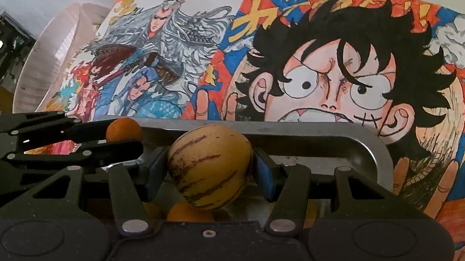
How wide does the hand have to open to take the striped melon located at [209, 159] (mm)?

Maybe 45mm.

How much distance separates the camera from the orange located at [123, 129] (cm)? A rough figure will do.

The camera is 21cm from the orange located at [123, 129].

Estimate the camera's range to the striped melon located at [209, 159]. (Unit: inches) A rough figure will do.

It's about 5in away.

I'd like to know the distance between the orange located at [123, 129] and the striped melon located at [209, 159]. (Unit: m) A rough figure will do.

Around 0.11m, point to point.

